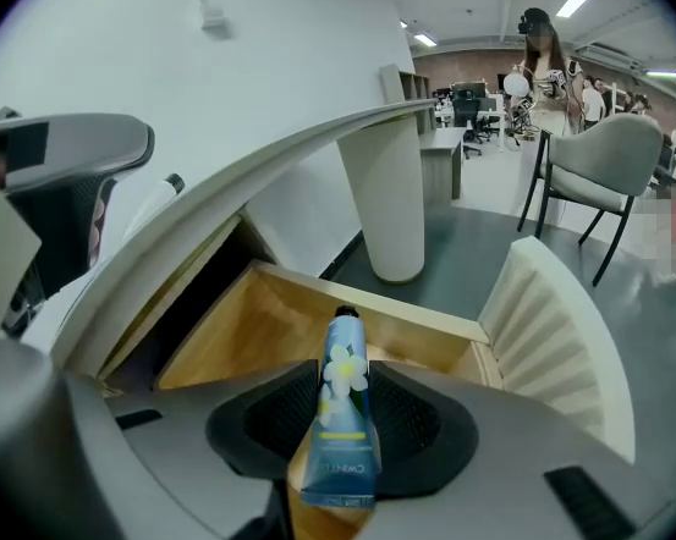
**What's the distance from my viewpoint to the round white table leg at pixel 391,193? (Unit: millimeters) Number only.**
601

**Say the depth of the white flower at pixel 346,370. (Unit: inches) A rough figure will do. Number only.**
4

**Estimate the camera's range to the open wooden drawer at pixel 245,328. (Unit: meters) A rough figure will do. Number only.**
0.26

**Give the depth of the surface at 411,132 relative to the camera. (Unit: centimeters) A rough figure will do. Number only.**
48

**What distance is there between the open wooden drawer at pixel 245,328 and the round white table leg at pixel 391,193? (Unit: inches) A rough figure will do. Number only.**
23

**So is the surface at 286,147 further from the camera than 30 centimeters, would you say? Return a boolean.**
false

